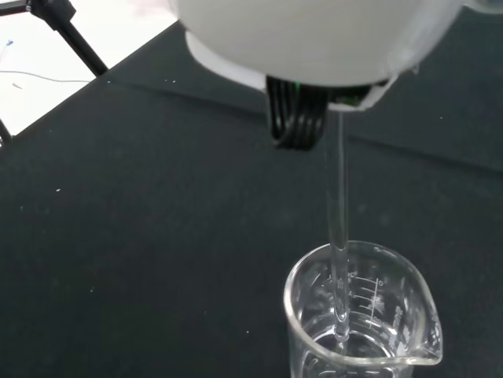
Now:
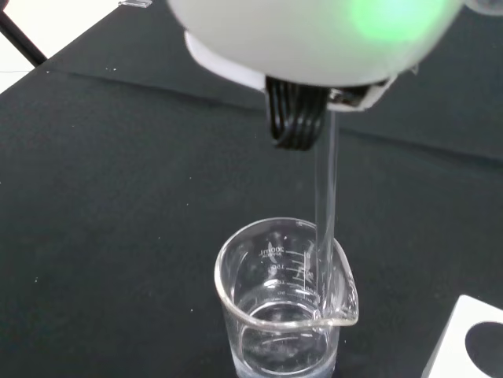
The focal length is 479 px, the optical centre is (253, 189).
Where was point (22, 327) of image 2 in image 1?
[76, 338]
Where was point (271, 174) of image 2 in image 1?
[330, 193]
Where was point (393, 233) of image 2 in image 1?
[463, 263]
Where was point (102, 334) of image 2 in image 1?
[156, 350]
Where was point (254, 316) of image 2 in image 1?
[318, 343]
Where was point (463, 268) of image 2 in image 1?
out of view
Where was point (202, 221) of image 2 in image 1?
[258, 239]
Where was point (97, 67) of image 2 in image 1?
[155, 79]
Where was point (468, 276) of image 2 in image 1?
out of view
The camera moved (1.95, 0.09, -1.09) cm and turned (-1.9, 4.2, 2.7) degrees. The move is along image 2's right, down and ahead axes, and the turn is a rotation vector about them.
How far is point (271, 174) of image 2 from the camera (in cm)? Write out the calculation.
Match in image 1: (330, 193)
Lens distortion: small
With the camera's turn undone = (330, 193) rotated by (1.9, -4.2, -2.7) degrees = (294, 174)
Shift in x = 294 - 271 = 23 px
Pixels from centre = 294 - 253 = 41 px
Depth = (focal length * move right - pixels from centre * move ahead) / shift = (479 * 1.95 - 41 * (-1.09)) / 23 = (934.05 - (-44.69)) / 23 = 978.74 / 23 = 42.6 cm
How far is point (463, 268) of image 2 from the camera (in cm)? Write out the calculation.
Match in image 1: out of view, so can't triangulate
Estimated depth ~ 34.6 cm
